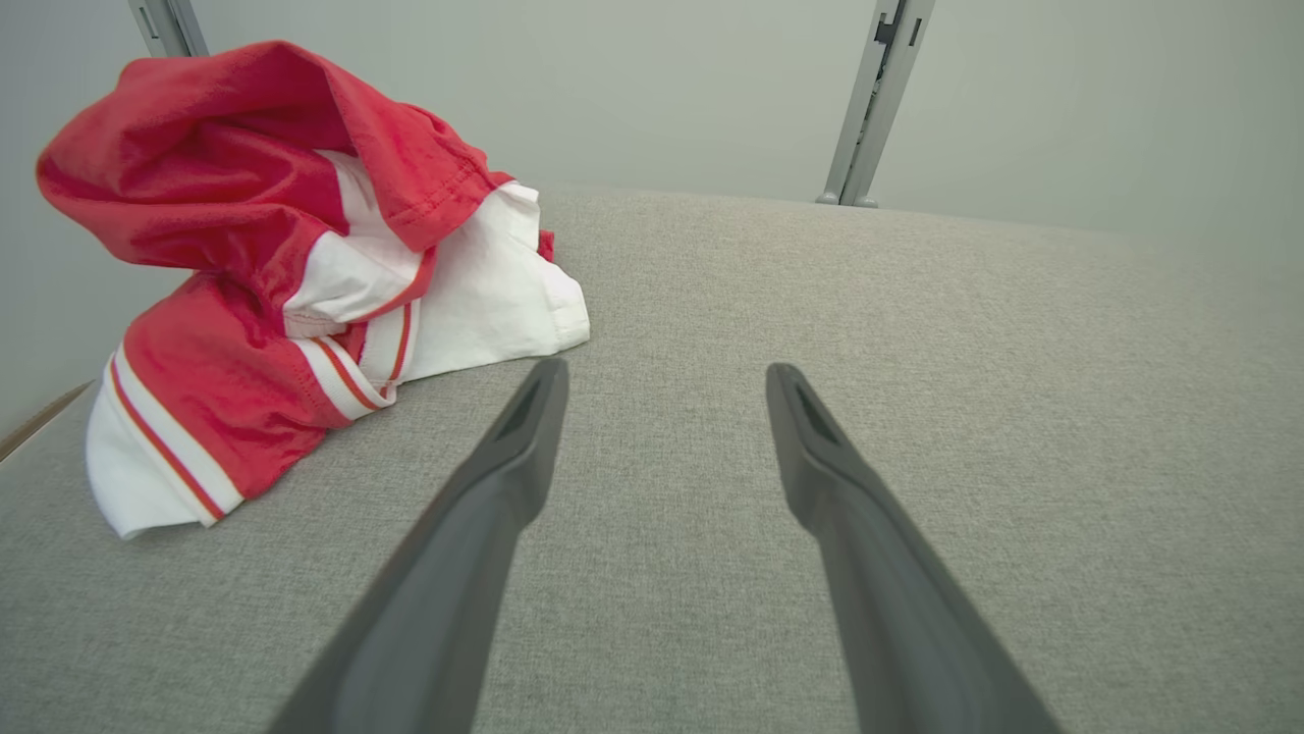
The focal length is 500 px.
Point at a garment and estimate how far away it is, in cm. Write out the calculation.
Pixel: (294, 274)
Edge pixels: (175, 58), (353, 421)
Size in pixels = √((353 − 175)² + (421 − 58)²) = 404 px
True size ≈ 16.1 cm
Depth = focal length × true size ÷ size in pixels = 500 × 16.1 ÷ 404 = 19.9 cm
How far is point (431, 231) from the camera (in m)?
0.218
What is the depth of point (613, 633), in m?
0.180
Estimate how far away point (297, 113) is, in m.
0.203
